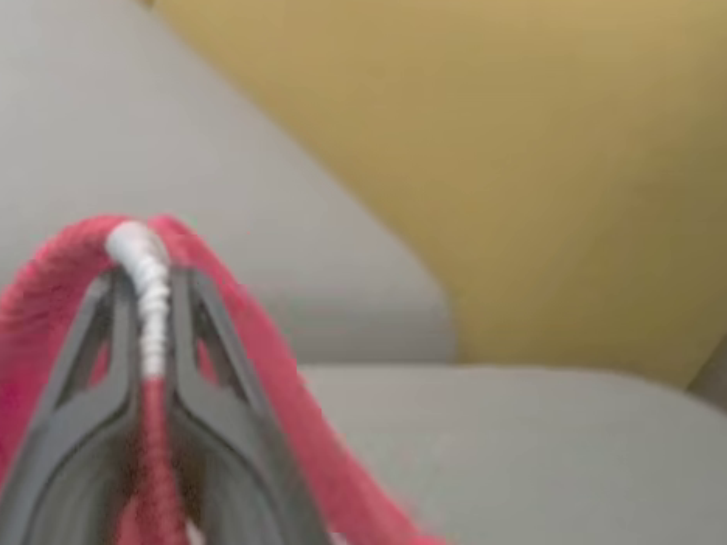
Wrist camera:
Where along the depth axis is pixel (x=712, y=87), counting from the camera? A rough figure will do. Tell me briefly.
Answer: Relative to the camera, pixel (x=712, y=87) sits at a depth of 28 in.
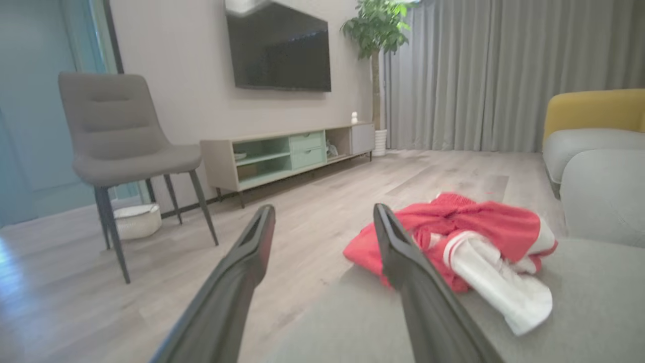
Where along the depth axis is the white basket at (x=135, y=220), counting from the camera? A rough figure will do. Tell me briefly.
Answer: Relative to the camera, the white basket at (x=135, y=220) sits at a depth of 55 in.
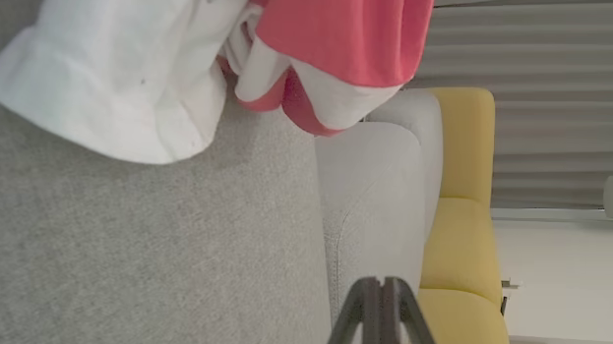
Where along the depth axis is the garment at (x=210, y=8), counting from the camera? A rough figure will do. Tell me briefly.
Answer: Relative to the camera, the garment at (x=210, y=8) sits at a depth of 6 in.
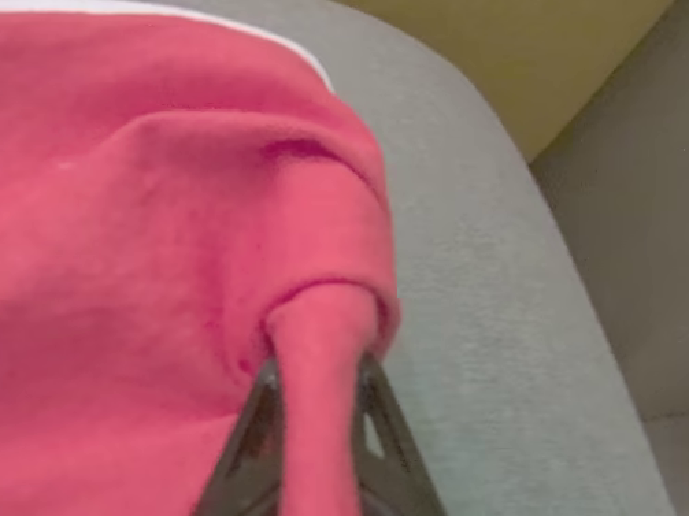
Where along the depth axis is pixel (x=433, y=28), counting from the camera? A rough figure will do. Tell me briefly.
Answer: Relative to the camera, pixel (x=433, y=28) sits at a depth of 16 in.
